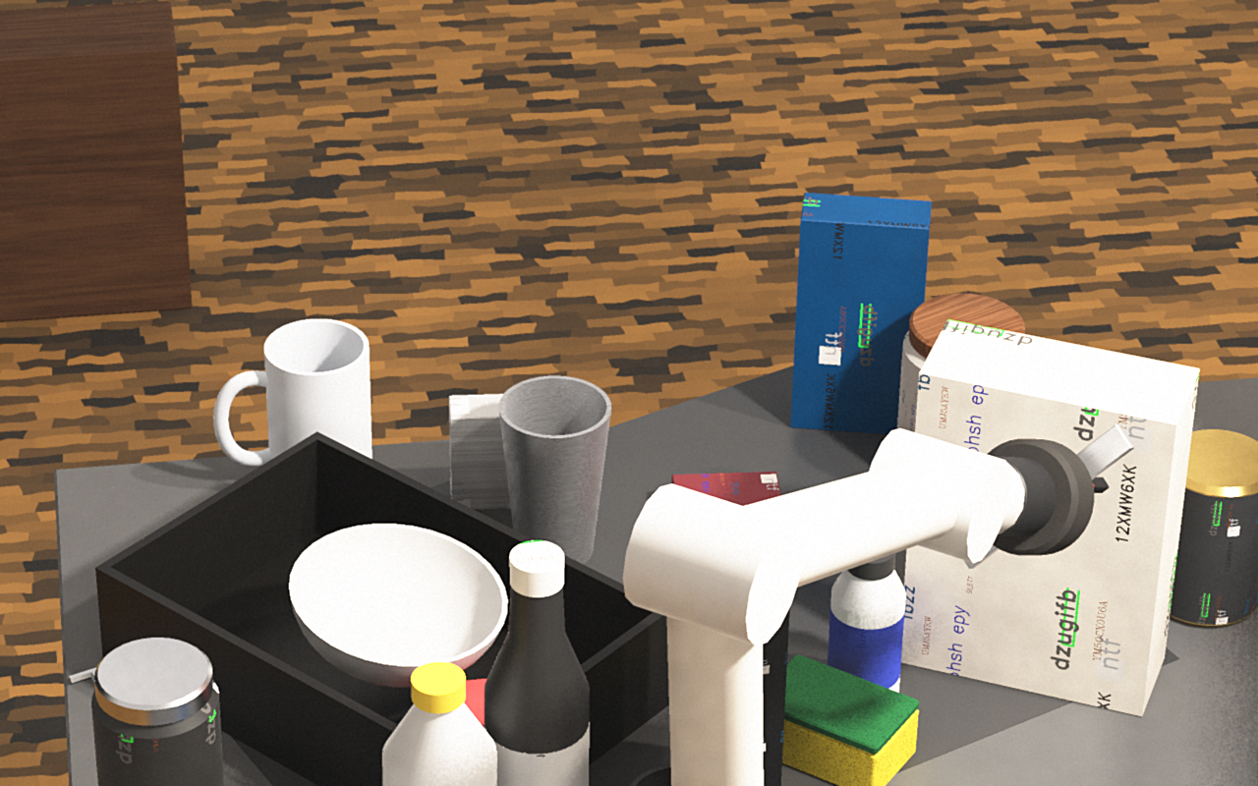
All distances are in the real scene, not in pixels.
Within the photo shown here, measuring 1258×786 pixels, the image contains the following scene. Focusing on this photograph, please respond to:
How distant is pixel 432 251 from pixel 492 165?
8.11 inches

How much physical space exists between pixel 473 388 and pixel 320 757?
1.696 m

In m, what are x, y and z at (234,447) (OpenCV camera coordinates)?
(-0.265, 0.037, 2.430)

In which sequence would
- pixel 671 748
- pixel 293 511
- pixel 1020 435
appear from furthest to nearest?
pixel 293 511 > pixel 1020 435 > pixel 671 748

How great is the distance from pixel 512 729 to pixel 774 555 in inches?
18.92

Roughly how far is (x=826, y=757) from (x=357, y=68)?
239.0 cm

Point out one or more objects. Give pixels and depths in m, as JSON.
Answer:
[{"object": "sponge", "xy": [845, 725], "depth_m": 2.187}, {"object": "jar", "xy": [156, 716], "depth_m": 2.019}]

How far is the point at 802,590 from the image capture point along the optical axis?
2.370 metres

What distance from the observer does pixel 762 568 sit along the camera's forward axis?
158.0 centimetres

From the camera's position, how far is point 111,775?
2.050 meters

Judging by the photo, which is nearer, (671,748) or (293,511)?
(671,748)

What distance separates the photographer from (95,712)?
2041 millimetres

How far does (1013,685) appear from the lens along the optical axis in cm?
228.5

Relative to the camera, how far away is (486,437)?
2.409m

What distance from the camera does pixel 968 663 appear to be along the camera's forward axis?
2.288 meters

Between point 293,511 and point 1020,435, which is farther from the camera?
point 293,511

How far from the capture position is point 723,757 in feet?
5.432

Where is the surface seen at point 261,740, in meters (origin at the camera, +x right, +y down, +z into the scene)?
(-0.225, 0.213, 2.215)
